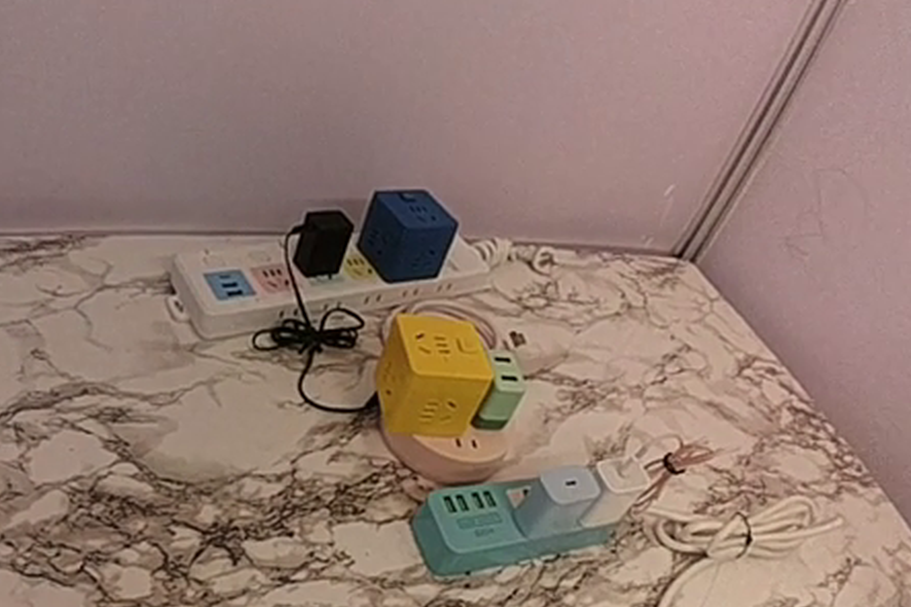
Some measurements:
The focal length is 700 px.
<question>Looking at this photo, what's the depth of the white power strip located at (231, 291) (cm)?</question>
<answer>53.6</answer>
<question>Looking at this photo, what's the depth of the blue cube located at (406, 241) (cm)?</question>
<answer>57.8</answer>
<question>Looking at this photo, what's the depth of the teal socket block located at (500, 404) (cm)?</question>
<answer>48.2</answer>
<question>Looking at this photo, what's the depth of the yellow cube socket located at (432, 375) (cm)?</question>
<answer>44.0</answer>
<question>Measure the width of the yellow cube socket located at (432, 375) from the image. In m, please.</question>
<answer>0.081</answer>
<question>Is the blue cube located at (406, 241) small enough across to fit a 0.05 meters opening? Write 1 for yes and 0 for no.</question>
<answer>0</answer>
